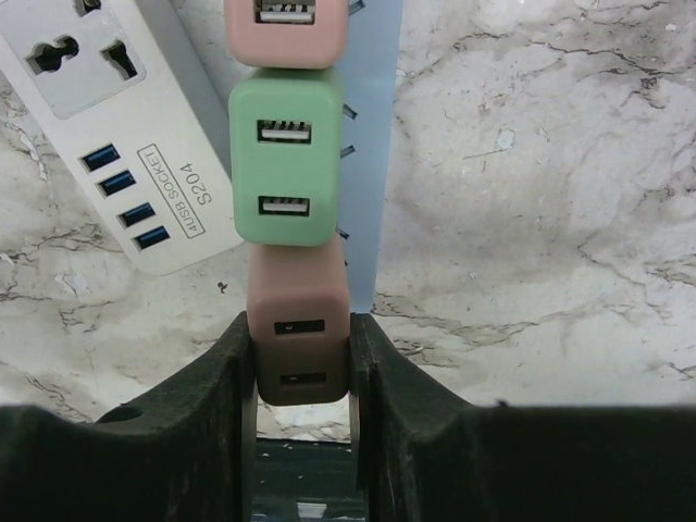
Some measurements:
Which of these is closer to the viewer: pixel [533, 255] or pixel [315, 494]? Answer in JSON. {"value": "pixel [533, 255]"}
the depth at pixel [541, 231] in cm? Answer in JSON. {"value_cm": 20}
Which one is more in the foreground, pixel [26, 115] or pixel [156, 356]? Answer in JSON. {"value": "pixel [26, 115]"}
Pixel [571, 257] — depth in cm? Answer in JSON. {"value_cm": 20}
